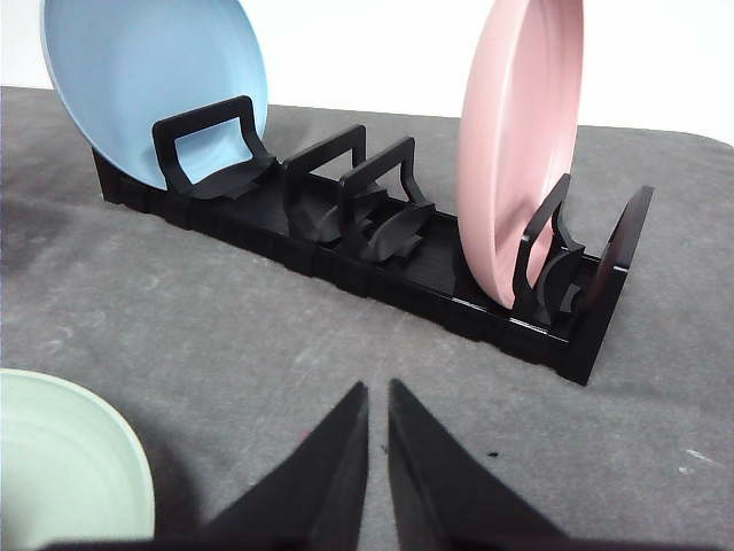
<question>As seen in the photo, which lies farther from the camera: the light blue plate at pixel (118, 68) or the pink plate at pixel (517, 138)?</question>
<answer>the light blue plate</answer>
